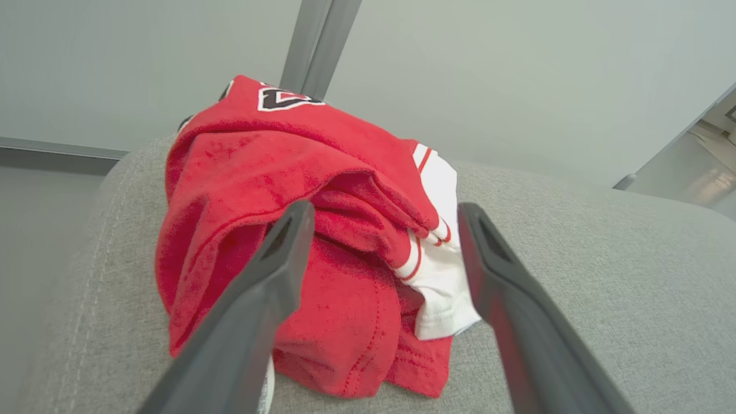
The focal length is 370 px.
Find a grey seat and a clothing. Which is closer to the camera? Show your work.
Grey seat: pixel (714, 337), depth ≈ 33.3 cm
Clothing: pixel (271, 150), depth ≈ 16.0 cm
Comparison: 16.0 < 33.3
Closer to the camera: clothing
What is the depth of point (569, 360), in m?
0.062
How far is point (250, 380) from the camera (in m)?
0.068
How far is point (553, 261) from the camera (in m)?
0.323
